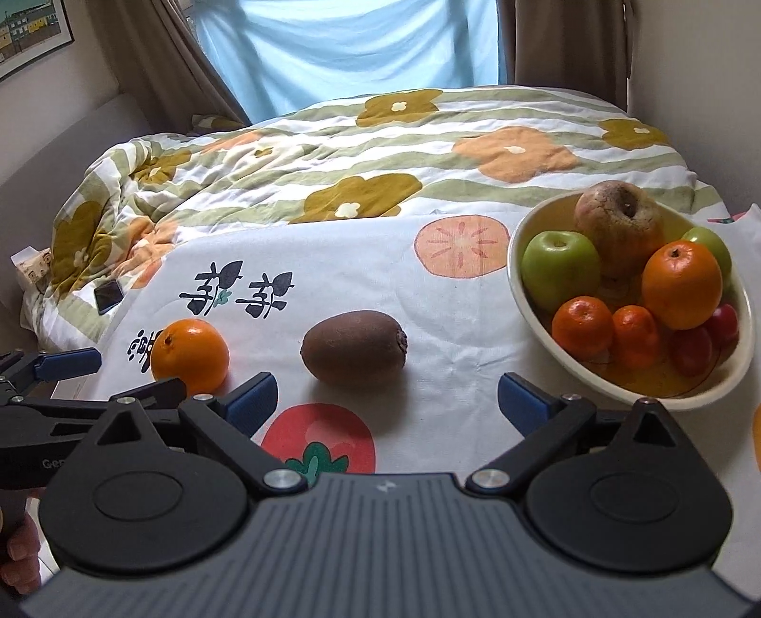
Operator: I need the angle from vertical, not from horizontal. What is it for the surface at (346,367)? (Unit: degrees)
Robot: 42
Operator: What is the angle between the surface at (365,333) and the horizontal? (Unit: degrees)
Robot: 11
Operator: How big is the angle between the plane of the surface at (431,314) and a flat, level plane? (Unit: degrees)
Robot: 0
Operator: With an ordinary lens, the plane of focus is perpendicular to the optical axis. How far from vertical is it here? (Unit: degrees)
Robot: 49
